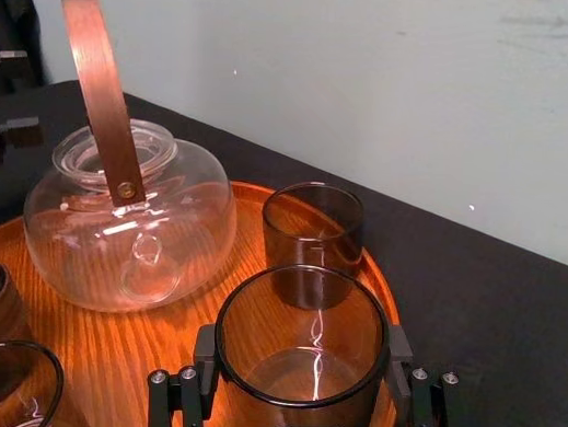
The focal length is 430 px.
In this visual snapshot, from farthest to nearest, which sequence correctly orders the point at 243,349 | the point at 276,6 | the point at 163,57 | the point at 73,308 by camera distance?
1. the point at 163,57
2. the point at 276,6
3. the point at 73,308
4. the point at 243,349

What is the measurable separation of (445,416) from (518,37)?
25.6 centimetres

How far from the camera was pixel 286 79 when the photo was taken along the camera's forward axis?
1.476 feet

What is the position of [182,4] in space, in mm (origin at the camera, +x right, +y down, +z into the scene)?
(-123, -252, 517)

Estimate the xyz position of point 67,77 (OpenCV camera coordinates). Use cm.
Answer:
(-43.3, -27.3, 85.5)

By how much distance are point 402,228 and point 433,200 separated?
49 mm

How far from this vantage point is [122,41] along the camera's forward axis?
2.143ft

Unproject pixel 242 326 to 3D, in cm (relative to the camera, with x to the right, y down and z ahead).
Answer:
(-1.8, 4.9, 18.7)

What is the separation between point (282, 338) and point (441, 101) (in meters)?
0.238

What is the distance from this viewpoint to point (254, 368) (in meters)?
0.197

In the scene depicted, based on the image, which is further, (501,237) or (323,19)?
(323,19)

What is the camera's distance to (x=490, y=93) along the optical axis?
1.025ft

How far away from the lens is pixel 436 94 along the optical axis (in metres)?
0.342

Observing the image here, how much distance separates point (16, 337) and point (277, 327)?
149 millimetres

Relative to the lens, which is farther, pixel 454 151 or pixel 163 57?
pixel 163 57

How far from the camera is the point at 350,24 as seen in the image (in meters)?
0.370

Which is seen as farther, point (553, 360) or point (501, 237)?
point (501, 237)

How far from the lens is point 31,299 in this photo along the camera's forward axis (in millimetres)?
302

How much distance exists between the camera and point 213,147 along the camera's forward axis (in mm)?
511

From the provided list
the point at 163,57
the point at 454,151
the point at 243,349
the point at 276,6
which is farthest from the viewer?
the point at 163,57

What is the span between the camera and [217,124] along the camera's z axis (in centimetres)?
57.0

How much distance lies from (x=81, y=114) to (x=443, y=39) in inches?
20.18

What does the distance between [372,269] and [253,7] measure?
11.96 inches
